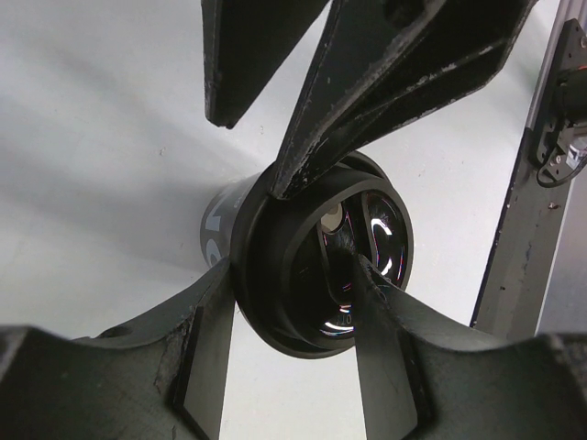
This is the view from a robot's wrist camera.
Query: Which object, point (566, 104) or point (130, 177), has more distance to the camera? Answer in a sentence.
Result: Looking at point (566, 104) and point (130, 177), the one further back is point (566, 104).
